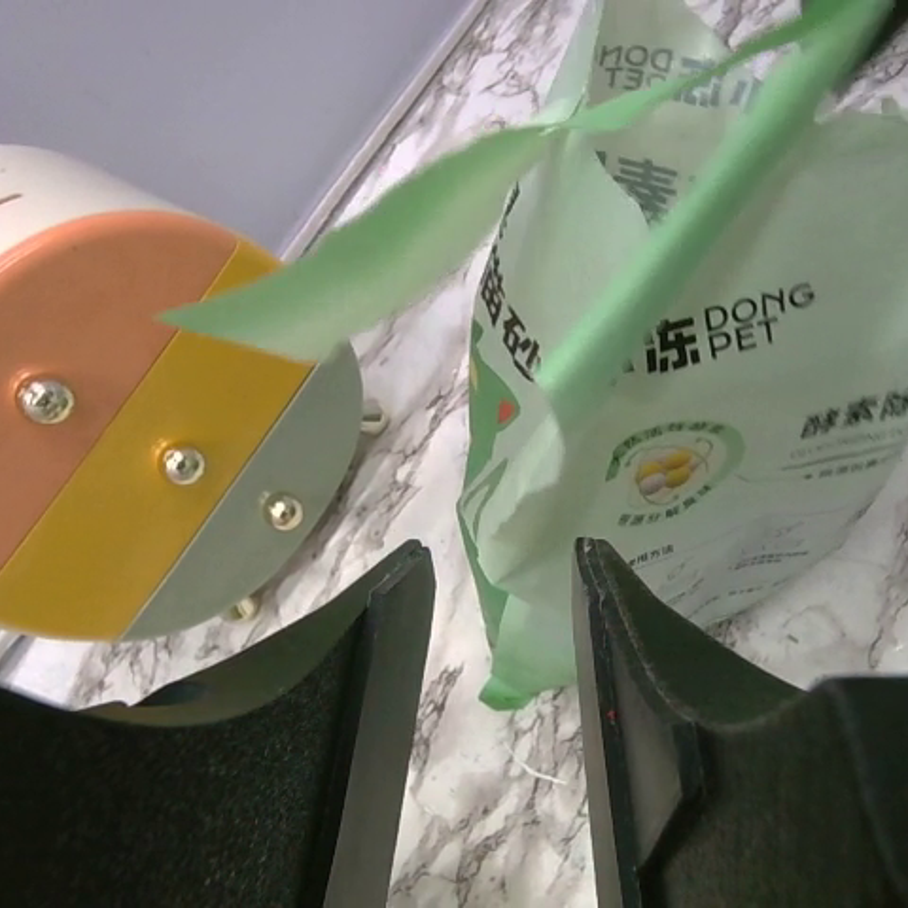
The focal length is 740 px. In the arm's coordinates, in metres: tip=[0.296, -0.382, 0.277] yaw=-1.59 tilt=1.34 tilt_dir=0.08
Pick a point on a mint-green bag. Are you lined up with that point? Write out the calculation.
Mint-green bag: at (733, 292)
Where the gripper would land if it went straight down: (720, 707)
Offset right in the image ≈ 0.051 m
Offset up in the image ≈ 0.065 m
Image right, in the arm's axes = (cos(yaw), sin(yaw)) = (cos(-1.59), sin(-1.59)) = (-0.019, -1.000)
Image up, in the arm's axes = (-sin(yaw), cos(yaw)) = (1.000, -0.019)
Move = offset right * image right + offset up * image up = 0.051 * (-0.019, -1.000) + 0.065 * (1.000, -0.019) = (0.064, -0.052) m
Goal = tip + move = (0.296, -0.382) + (0.064, -0.052) = (0.360, -0.434) m
Length of the move = sqrt(0.064^2 + (-0.052)^2) = 0.082 m
Lined up (within 0.02 m)? 0.082 >= 0.02, so no
